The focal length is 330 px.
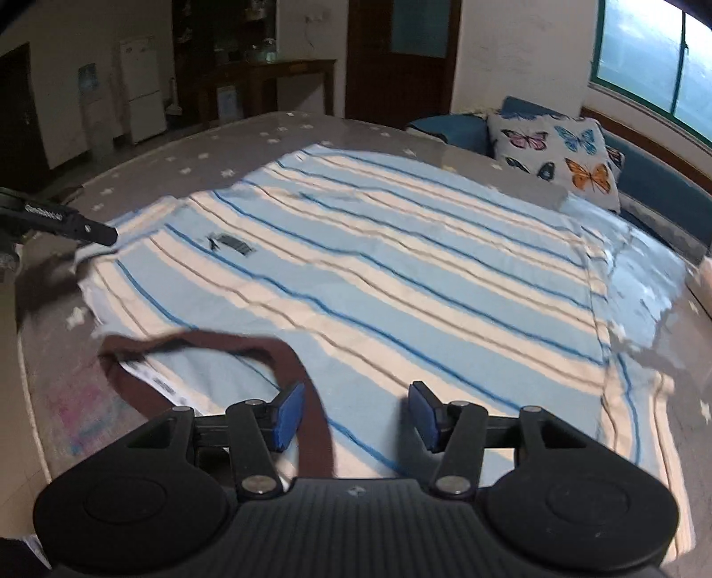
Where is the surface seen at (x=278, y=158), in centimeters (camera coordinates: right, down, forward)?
(-11.3, -22.2, 44.7)

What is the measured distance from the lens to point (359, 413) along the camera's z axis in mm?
164

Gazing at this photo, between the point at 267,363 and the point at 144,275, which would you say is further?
the point at 144,275

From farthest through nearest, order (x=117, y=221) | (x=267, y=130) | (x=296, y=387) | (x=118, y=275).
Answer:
(x=267, y=130)
(x=117, y=221)
(x=118, y=275)
(x=296, y=387)

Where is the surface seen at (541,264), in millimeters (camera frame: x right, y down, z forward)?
(175, -40, 274)

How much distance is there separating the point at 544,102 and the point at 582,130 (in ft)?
1.413

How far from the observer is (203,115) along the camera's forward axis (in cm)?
218.2

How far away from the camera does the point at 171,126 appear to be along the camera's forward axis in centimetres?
334.4

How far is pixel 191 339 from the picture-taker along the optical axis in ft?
0.605

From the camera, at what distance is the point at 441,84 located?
1.796 meters

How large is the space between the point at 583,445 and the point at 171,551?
0.290ft

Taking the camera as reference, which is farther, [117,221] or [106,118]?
[106,118]

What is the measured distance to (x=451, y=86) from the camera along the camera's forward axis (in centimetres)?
165.1

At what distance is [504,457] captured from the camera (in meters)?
0.132

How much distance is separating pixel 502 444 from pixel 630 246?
427 mm

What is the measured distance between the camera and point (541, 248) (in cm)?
29.4

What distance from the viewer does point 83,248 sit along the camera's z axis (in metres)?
0.246

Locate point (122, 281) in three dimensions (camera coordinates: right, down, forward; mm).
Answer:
(-196, -22, 228)

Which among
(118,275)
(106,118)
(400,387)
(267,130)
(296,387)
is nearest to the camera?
(296,387)

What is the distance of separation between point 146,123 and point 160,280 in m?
4.286

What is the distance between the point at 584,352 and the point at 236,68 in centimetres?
238.3

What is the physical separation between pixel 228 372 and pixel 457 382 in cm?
12.8

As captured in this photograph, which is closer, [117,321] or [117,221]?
[117,321]
